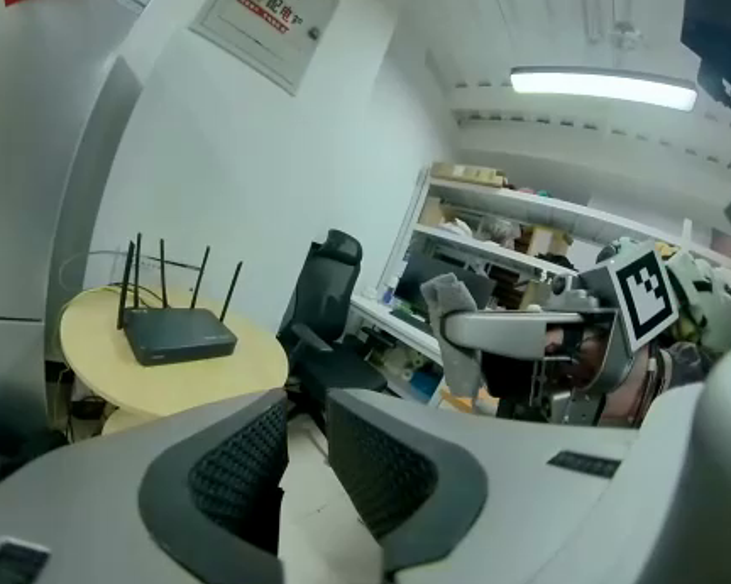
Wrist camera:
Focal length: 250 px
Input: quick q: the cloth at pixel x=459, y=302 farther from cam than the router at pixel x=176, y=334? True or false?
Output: False.
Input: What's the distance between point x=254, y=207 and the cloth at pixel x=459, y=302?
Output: 97.7 cm.
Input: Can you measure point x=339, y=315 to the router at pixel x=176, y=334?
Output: 123.1 cm.
